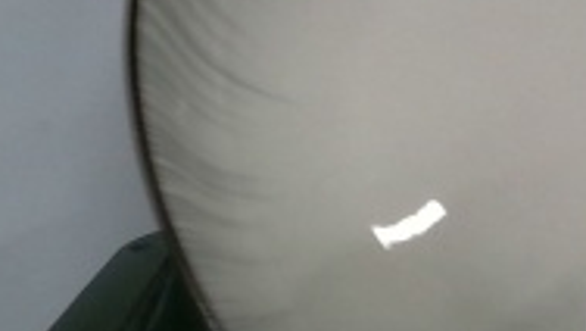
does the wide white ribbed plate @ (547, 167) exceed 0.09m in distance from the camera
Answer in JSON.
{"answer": true}
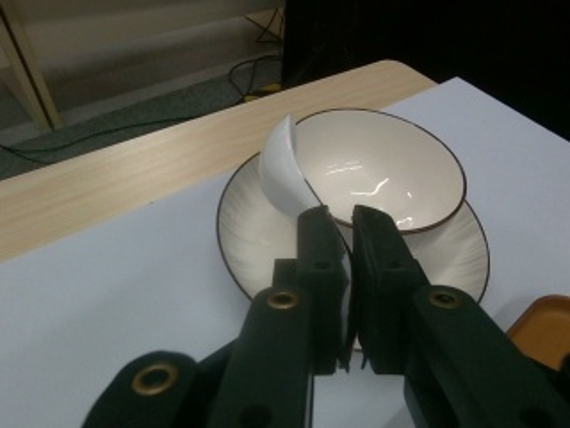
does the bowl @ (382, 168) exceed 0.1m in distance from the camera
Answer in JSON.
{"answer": true}
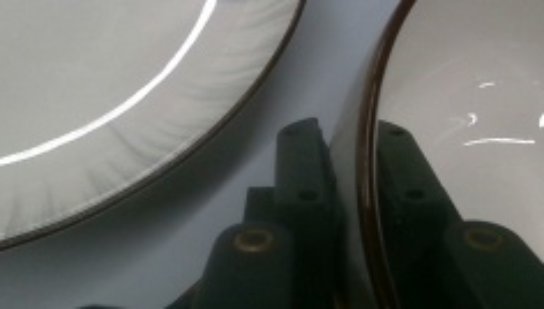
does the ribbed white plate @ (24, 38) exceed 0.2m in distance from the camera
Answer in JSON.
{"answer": false}
